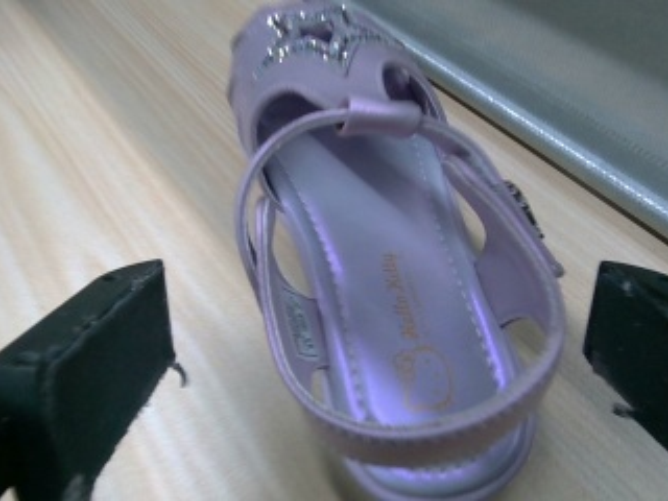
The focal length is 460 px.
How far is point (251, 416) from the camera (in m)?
0.133
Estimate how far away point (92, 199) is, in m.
0.179
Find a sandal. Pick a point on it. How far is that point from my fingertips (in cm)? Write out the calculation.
Where the fingertips would meet: pixel (373, 276), depth ≈ 11.2 cm
Sandal: pixel (320, 55), depth ≈ 12.6 cm
Ahead = object depth - fingertip depth = 12.6 - 11.2 = 1.4 cm
Right of the fingertips ≈ -1.4 cm
Down from the fingertips ≈ -6.1 cm
Straight-line distance = sqrt(ahead^2 + right^2 + down^2) = sqrt(1.4^2 + (-1.4)^2 + (-6.1)^2) = 6.4 cm
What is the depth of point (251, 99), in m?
0.132
